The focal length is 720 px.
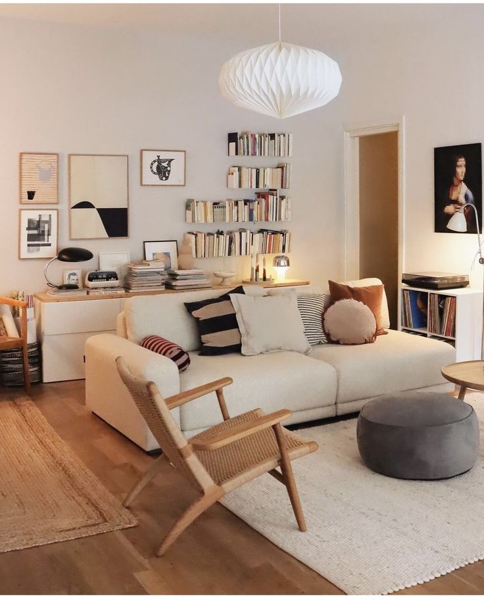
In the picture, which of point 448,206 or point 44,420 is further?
point 448,206

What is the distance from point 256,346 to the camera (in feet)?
15.1

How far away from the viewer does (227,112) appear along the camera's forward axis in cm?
665

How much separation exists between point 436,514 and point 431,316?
2.72 metres

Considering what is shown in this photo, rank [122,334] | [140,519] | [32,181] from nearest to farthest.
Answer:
[140,519] < [122,334] < [32,181]

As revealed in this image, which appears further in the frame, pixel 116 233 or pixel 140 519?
pixel 116 233

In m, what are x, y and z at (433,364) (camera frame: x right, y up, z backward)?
(1.29, -0.43, -4.82)

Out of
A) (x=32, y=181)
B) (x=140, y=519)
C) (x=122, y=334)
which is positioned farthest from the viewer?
(x=32, y=181)

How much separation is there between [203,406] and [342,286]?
5.53 ft

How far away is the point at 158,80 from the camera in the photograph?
6.29 metres

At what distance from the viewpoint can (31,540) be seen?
9.79 ft

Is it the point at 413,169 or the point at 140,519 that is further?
the point at 413,169

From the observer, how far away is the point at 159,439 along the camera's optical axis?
3.04 m

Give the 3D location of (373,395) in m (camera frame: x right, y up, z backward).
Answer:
(0.85, -0.62, -4.62)

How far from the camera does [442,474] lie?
3.54 m

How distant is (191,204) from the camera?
6.51 m

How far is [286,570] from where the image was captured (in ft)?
8.91

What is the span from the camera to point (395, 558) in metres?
2.79

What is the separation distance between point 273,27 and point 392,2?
3.70 ft

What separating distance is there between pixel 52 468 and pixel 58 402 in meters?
1.36

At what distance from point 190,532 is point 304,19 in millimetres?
4301

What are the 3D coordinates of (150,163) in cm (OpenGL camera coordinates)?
(-81, 121, -634)

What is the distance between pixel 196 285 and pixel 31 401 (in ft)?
5.88
